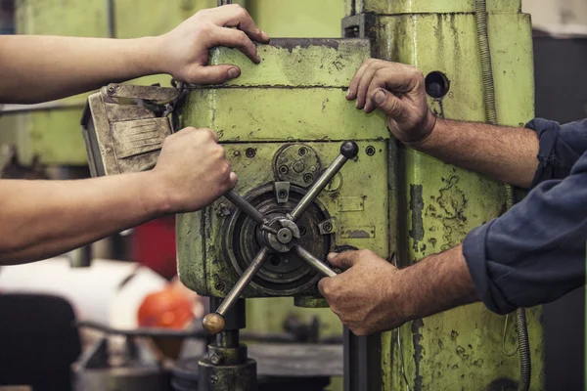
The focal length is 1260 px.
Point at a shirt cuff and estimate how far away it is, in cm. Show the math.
Pixel: (482, 270)
Endpoints: (472, 231), (497, 313)
Span in pixels = sqrt((497 - 472)^2 + (313 - 231)^2) = 86 px
True span: about 11.5 cm
Distance from the camera = focal length * true span / span in pixels = 1260 * 11.5 / 86 = 168.5 cm
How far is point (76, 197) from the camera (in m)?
1.70
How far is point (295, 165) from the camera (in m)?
1.86
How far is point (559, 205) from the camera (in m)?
1.64
